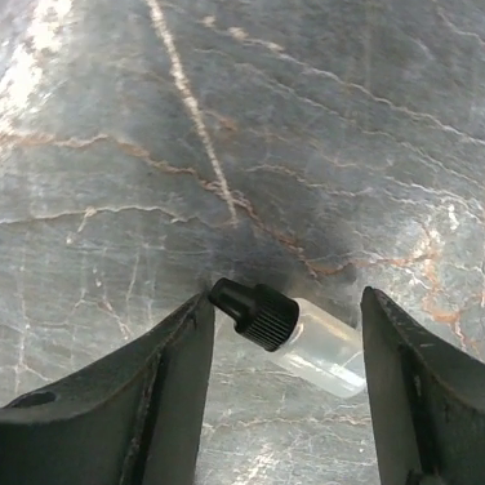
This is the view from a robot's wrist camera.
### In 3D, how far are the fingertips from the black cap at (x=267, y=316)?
11 millimeters

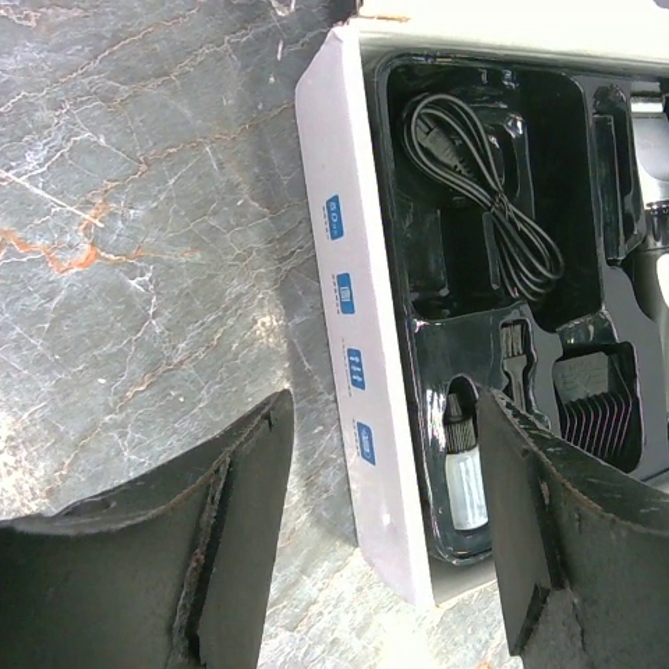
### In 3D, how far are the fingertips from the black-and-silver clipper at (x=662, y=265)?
180 millimeters

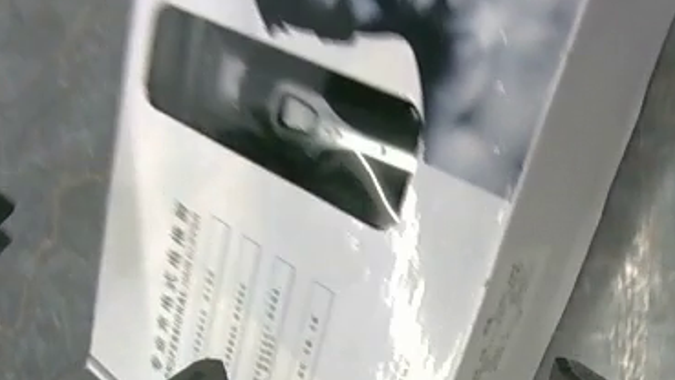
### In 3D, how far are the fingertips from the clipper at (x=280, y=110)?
145 millimeters

